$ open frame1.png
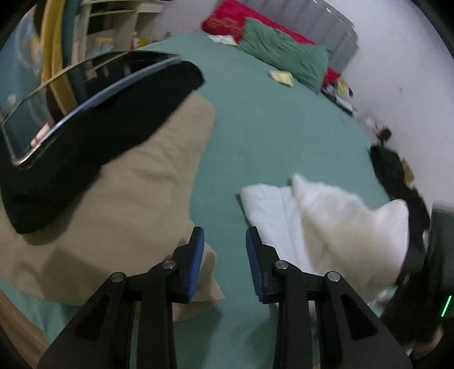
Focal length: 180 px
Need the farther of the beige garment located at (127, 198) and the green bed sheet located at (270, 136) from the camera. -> the green bed sheet
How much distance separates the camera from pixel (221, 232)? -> 18.4 centimetres
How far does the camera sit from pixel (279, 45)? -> 82.7 centimetres
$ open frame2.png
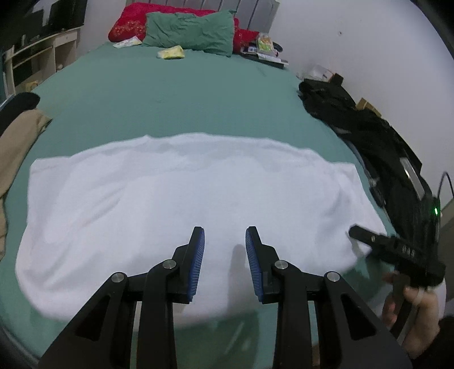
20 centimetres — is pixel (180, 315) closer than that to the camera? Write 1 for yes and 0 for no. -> 1
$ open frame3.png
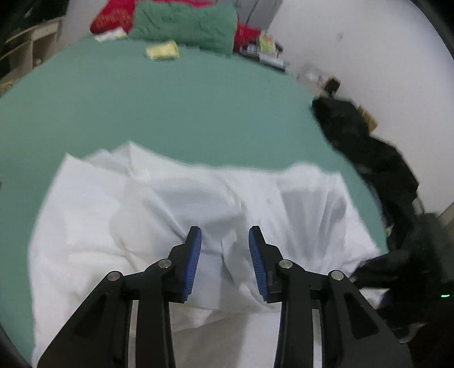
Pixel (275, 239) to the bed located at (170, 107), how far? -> 27.1 centimetres
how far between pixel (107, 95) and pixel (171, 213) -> 29.1 centimetres
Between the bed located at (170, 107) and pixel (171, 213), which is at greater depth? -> the bed located at (170, 107)
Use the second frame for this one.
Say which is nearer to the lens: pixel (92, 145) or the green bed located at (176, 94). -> pixel (92, 145)
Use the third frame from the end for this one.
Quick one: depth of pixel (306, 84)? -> 90.9 centimetres
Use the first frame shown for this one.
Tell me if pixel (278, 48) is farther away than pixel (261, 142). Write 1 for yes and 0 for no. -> 1
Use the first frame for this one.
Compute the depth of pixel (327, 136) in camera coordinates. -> 50.1 centimetres
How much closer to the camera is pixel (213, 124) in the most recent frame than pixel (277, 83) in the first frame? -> 34.0 centimetres
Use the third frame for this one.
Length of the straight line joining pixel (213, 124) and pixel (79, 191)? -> 23.4 centimetres
